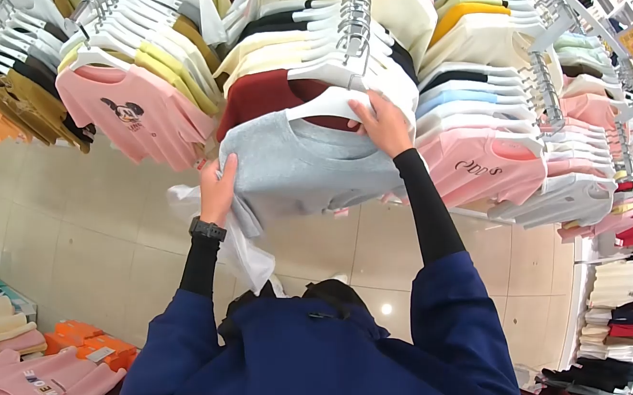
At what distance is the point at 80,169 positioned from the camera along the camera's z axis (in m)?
1.356

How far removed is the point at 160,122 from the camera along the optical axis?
0.681m

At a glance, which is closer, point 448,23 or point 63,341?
point 448,23

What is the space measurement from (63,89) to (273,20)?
0.607 meters

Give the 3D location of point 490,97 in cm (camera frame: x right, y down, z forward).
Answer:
(43.0, -24.1, 59.7)

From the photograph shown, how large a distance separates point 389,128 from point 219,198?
0.961 ft

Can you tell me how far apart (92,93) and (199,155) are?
0.434 m

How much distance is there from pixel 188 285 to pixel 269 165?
243 millimetres

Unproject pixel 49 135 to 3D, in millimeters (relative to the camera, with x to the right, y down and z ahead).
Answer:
(-1259, -298, 938)

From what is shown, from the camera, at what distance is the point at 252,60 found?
1.841ft

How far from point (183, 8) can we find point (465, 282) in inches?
32.67

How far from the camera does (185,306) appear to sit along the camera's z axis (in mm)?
413

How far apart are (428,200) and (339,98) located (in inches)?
8.34

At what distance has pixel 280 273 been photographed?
4.929ft

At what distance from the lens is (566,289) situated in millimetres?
2012

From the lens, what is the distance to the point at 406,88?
61.9 cm

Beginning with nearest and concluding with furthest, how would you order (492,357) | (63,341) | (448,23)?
(492,357)
(448,23)
(63,341)

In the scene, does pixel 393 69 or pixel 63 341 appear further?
pixel 63 341

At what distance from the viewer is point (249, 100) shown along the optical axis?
0.563 meters

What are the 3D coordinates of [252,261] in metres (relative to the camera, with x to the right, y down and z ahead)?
(-0.131, 0.133, 0.590)

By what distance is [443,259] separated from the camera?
400 millimetres

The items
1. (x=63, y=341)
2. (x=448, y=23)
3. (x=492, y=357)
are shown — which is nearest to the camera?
(x=492, y=357)
